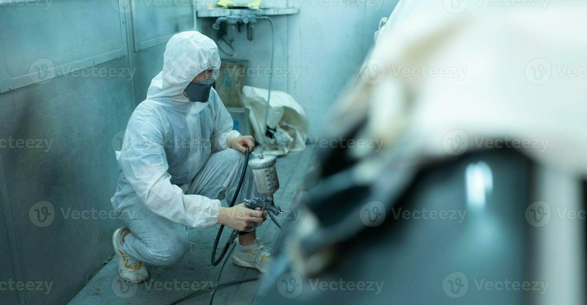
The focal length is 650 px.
Farther one, the white sneaker @ (x=127, y=261) or the white tarp @ (x=276, y=120)?
=> The white tarp
Estimate the camera's range to the person in white protective suit.
=> 246 centimeters
If you measured straight from the white sneaker @ (x=127, y=261) to the white tarp @ (x=276, y=120) with a ruler, what would you get?
=> 152 centimeters
What distance separates point (x=508, y=123) from the person in white protective suit @ (x=182, y=167)?
=> 143 centimeters
